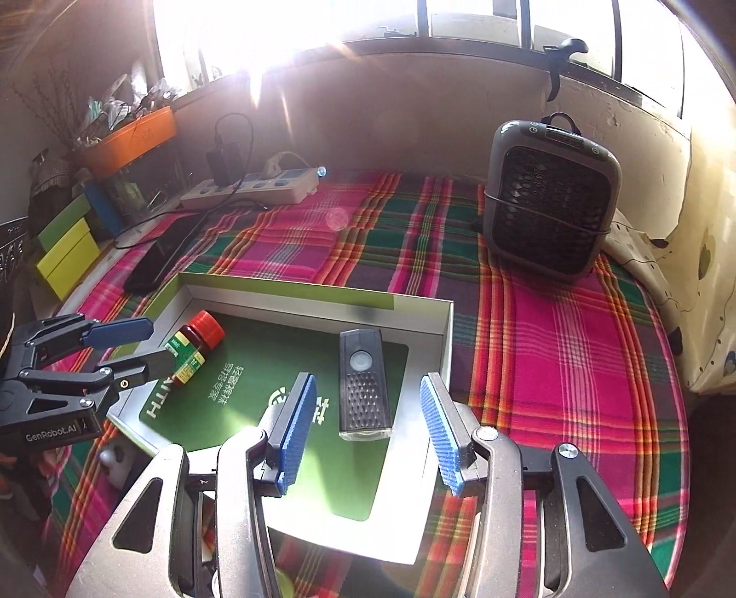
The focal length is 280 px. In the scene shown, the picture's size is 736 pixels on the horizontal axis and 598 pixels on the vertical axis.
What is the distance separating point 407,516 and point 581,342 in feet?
0.584

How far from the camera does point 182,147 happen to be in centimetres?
45.0

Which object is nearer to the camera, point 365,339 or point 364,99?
point 365,339

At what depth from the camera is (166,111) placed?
36.5 cm

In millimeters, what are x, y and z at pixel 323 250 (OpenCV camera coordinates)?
(-42, -57, 273)

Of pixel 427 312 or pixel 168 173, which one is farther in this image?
pixel 168 173

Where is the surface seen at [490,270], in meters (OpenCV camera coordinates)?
(0.111, -0.034, 0.235)

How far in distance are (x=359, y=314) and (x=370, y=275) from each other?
59mm

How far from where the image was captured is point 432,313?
0.176 metres

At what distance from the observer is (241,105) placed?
0.367 meters

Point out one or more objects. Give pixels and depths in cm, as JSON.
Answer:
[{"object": "black bike light", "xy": [363, 384], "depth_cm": 14.9}, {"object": "grey desktop fan", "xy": [552, 198], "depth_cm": 17.4}]

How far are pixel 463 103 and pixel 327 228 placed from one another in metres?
0.250

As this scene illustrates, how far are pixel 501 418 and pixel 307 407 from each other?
11.7cm

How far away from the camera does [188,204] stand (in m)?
0.399

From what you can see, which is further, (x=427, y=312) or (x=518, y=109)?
(x=518, y=109)

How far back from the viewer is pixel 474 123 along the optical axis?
30.0cm

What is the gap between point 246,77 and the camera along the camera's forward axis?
0.329 metres

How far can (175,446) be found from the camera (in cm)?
6.7
